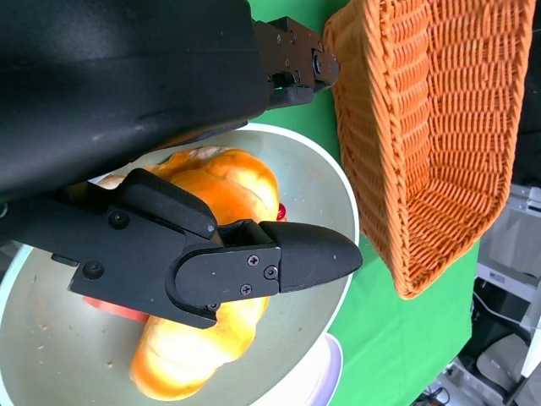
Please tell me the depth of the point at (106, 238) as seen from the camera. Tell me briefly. Around 8.6 centimetres.
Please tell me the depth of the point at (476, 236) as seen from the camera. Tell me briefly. Around 35.4 centimetres.
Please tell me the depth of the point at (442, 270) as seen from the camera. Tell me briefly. Around 33.7 centimetres.
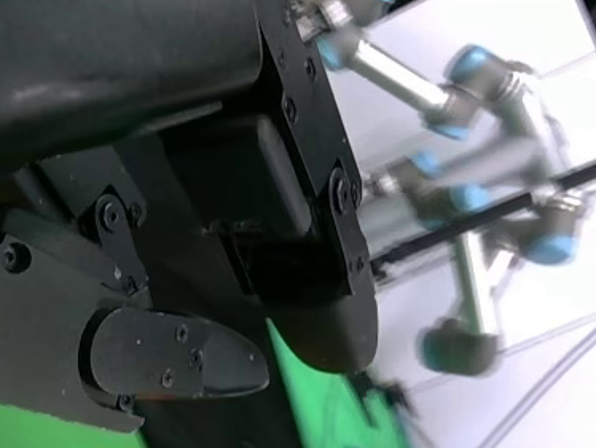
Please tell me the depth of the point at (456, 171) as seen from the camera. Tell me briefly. Around 165.1 centimetres.
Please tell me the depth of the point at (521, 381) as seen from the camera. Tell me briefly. Around 189.8 centimetres.
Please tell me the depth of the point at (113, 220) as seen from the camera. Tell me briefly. Around 12.5 centimetres.
